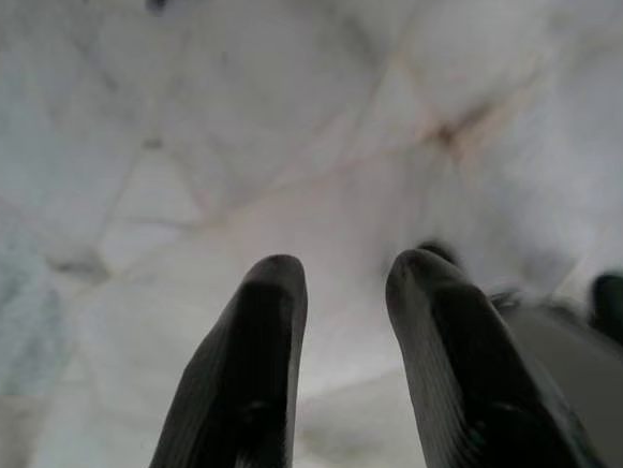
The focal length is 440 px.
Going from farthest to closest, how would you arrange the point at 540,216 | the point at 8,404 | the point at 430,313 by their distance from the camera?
the point at 8,404 → the point at 540,216 → the point at 430,313

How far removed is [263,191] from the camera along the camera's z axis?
0.700 metres

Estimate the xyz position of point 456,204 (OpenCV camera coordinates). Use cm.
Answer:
(21.4, -4.3, 64.7)

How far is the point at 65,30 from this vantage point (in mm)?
861

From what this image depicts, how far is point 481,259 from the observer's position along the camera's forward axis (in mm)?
639

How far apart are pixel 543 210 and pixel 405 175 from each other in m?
0.202

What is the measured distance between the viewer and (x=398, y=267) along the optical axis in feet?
0.325

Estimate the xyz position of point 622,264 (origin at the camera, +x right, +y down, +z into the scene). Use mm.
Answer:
(439, 43, 610)

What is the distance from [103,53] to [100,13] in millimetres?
81

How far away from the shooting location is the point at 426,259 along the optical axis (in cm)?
9.2

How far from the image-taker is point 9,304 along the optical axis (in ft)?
2.751

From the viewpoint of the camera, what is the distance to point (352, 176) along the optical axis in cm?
67.4

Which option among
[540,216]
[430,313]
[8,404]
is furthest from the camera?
[8,404]

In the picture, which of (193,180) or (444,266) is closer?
(444,266)

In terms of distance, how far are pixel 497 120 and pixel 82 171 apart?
732 mm

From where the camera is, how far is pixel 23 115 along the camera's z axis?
33.92 inches

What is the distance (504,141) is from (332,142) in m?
0.253

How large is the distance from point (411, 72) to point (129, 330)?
645mm

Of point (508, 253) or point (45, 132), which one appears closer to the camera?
point (508, 253)

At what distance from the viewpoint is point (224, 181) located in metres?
0.720

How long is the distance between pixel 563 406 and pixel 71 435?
0.964 m

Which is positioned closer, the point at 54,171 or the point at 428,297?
the point at 428,297

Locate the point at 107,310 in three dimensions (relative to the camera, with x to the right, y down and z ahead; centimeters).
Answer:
(-37.0, 14.0, 79.6)
